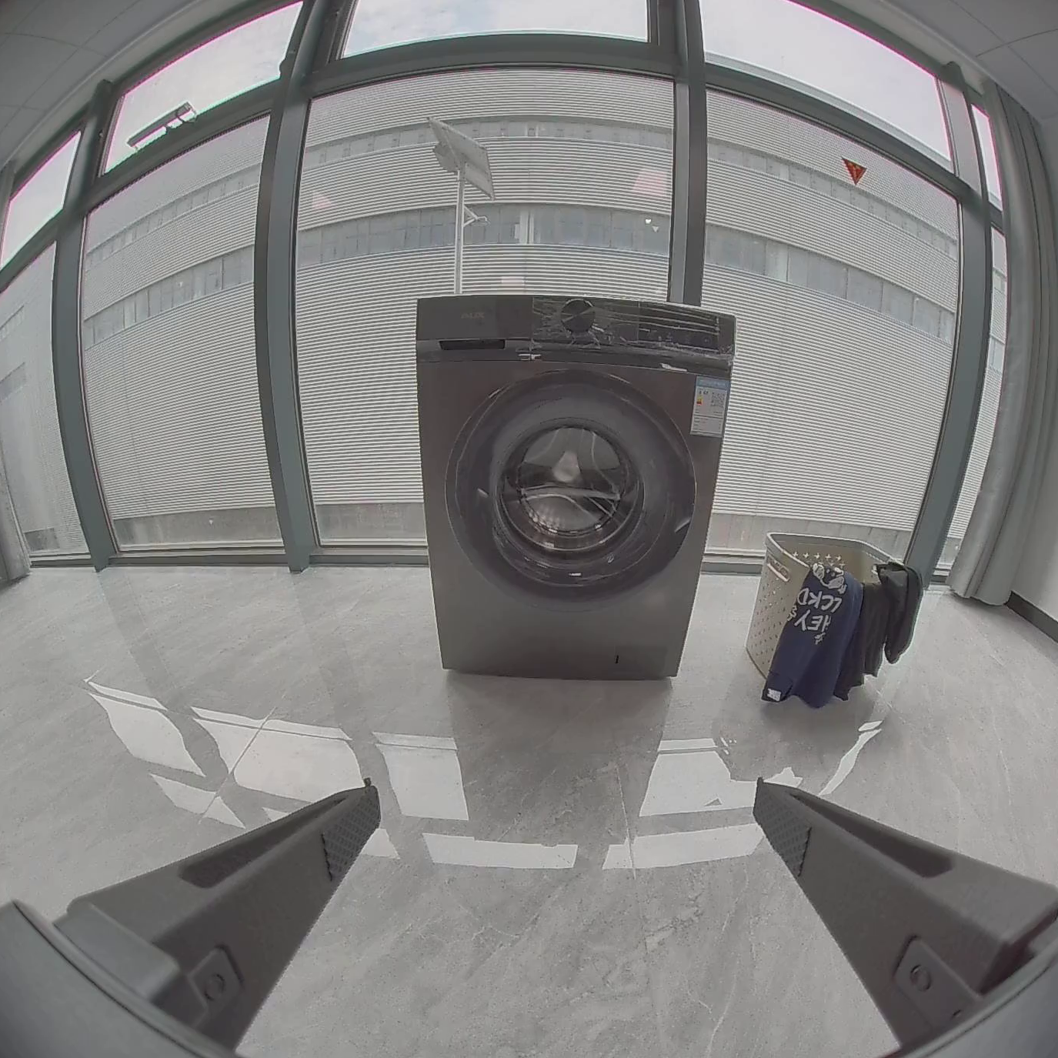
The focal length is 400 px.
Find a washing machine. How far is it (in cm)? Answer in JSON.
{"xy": [571, 419], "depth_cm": 71.0}
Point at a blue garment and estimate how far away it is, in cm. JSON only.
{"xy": [822, 621], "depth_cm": 81.1}
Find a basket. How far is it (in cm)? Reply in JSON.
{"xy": [843, 555], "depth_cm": 103.7}
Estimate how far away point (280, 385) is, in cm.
121.7
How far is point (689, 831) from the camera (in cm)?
62.2
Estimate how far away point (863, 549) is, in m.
1.009
